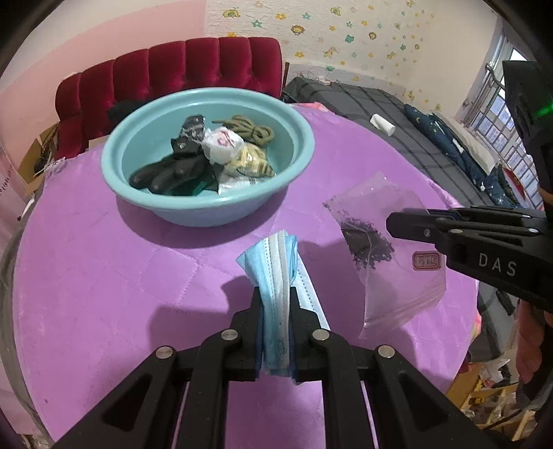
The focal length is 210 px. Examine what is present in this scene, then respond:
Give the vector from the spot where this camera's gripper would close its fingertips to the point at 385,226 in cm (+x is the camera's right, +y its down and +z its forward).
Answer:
(8.5, -4.5, 1.4)

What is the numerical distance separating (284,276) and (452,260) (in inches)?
3.42

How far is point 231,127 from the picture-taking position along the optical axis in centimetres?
29.3

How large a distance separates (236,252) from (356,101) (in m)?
1.368

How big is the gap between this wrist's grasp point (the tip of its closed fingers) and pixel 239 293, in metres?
0.101

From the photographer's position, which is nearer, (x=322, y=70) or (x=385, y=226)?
(x=385, y=226)

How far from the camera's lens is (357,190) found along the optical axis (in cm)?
14.6

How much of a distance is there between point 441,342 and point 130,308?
0.414 meters

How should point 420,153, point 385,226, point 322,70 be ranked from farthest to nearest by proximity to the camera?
point 322,70 > point 420,153 > point 385,226

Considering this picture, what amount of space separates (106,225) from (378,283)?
1.072ft

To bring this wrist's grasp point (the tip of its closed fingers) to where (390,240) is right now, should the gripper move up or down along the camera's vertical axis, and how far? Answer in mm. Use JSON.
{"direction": "up", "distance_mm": 34}

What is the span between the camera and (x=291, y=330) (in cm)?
8.5

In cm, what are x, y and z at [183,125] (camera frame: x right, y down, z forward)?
(-11.9, -15.2, 23.7)

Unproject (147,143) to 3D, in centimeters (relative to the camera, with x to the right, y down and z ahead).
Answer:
(-19.0, -14.5, 25.6)

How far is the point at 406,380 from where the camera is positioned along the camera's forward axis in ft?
0.163

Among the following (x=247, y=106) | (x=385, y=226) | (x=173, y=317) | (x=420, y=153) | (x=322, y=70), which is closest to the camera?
(x=385, y=226)

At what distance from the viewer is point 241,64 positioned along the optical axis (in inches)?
31.86

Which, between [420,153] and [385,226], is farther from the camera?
[420,153]

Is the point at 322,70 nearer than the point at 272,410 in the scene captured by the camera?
No

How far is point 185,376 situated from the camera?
0.063 m

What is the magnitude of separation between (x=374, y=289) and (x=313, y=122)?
1.335 feet

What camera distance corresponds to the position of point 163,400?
0.148ft

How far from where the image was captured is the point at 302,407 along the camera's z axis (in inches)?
6.60

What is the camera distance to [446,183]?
0.868 metres

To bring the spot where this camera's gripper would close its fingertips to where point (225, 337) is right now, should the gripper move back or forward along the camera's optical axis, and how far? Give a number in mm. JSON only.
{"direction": "back", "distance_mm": 55}

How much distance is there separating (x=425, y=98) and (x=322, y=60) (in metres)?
1.264

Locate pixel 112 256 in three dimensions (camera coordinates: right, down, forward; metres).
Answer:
(-0.201, 0.021, 0.211)
